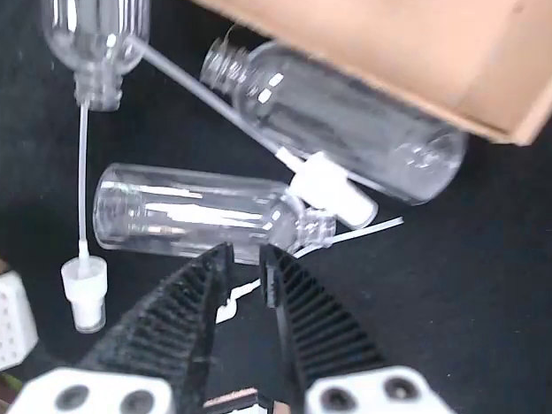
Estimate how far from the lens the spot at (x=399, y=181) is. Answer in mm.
204
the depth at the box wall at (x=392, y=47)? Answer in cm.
18.3
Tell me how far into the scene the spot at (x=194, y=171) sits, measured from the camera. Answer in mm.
207
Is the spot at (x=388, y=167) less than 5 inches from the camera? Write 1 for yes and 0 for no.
0
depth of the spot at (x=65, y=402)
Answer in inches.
2.9
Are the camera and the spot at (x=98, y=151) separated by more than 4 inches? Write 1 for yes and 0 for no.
1
